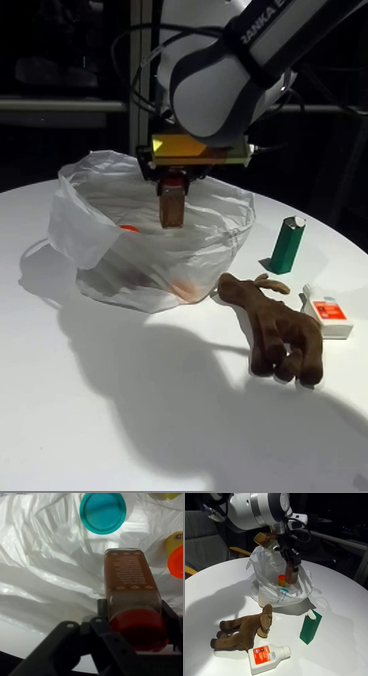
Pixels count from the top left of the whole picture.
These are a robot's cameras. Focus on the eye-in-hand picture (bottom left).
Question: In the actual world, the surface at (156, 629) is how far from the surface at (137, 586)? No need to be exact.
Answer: Close to 4 centimeters.

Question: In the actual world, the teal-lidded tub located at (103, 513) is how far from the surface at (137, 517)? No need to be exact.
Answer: Close to 7 centimeters.

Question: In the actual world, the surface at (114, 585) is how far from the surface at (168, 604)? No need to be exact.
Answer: Close to 23 centimeters.

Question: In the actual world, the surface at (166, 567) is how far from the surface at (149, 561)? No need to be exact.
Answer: Close to 3 centimeters.

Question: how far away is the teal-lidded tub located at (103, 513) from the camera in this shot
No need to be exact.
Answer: That's 21 centimeters.

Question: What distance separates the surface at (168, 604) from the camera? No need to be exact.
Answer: About 34 centimeters.

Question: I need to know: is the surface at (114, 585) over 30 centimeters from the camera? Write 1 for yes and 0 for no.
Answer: 0

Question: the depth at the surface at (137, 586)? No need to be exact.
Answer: It's about 15 centimeters away.

